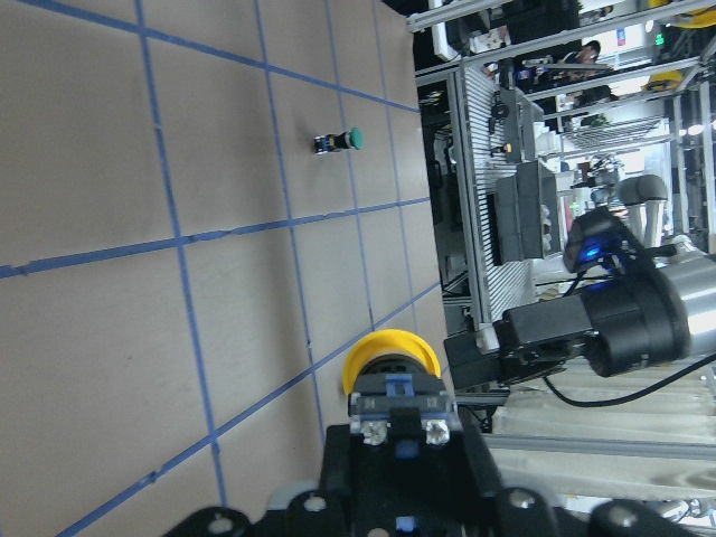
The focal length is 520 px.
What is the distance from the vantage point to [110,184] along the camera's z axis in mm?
564

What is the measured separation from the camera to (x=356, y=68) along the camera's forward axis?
1.124 metres

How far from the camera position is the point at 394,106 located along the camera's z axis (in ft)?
4.295

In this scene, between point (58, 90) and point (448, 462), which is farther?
point (58, 90)

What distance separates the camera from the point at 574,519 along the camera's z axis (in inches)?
4.41

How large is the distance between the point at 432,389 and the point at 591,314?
10.73 inches

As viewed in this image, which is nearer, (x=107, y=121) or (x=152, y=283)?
(x=107, y=121)

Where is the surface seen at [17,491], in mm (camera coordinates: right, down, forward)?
(-308, 200, 458)

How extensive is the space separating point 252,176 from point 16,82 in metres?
0.336

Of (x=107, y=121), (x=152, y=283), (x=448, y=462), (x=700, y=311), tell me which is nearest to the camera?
(x=448, y=462)

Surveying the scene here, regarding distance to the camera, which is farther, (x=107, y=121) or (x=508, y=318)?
(x=107, y=121)

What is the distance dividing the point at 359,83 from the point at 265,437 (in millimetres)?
767

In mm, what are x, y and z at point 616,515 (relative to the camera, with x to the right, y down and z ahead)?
(51, 50, 103)

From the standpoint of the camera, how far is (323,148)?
3.074 feet

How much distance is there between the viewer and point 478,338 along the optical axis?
39.7 cm

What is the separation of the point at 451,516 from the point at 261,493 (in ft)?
2.246

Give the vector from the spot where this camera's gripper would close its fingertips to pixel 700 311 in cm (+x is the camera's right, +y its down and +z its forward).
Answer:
(22.9, -2.7, 20.7)

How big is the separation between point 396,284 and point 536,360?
0.823 metres

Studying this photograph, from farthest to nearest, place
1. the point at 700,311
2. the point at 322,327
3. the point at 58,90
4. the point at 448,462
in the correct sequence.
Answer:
1. the point at 322,327
2. the point at 58,90
3. the point at 700,311
4. the point at 448,462

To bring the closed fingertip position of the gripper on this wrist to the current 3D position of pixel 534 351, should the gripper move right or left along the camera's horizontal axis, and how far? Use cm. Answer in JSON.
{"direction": "right", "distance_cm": 11.5}

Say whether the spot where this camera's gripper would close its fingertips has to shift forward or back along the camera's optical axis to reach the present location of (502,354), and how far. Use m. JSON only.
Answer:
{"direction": "forward", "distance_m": 0.229}

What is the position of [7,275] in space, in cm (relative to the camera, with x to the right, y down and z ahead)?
(-32.1, 0.7, 46.5)

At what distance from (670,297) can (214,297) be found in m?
0.526

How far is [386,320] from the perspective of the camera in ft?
3.749

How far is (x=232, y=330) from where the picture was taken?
2.343ft

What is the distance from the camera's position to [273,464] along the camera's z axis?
30.17 inches

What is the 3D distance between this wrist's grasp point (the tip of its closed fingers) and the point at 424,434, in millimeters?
30
